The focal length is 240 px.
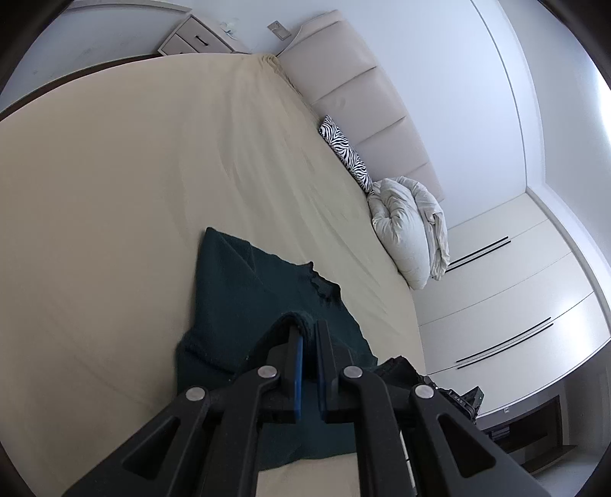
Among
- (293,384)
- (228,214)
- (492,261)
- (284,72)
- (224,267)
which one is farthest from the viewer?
(492,261)

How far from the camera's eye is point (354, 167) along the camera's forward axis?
4.931ft

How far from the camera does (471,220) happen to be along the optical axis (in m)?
2.400

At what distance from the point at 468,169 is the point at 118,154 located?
8.887 feet

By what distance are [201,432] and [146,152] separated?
30.2cm

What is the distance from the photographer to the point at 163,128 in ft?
0.821

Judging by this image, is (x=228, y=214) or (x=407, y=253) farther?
(x=407, y=253)

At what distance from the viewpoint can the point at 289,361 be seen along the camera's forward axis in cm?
8.8

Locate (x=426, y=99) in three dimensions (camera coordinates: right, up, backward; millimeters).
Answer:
(1007, 1376, -1417)

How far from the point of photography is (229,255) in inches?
11.09

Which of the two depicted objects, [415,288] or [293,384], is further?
[415,288]

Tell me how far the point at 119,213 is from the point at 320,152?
41.53 inches

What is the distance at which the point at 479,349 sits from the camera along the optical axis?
1663mm

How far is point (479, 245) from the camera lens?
2.200 m

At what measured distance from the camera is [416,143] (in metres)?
1.653

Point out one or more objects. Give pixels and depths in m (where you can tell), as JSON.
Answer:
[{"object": "bundled white duvet", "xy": [411, 229], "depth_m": 1.238}, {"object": "cream padded headboard", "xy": [367, 99], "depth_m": 1.426}, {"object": "beige bed sheet", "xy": [115, 214], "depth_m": 0.167}, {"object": "zebra-print cushion", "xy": [346, 153], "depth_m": 1.434}, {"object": "dark green knitted garment", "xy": [244, 291], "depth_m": 0.282}, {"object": "white wardrobe", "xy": [508, 306]}]

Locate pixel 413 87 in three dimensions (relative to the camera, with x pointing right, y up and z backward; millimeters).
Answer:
(874, 1436, -1364)

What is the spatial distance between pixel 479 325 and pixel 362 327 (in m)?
2.013
